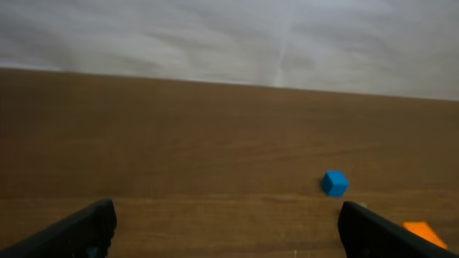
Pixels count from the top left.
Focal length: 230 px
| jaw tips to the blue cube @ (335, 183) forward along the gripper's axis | 20.6cm |
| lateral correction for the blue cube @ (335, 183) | right |
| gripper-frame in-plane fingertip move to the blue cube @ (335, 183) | 14.9cm to the right; 14.8cm down |
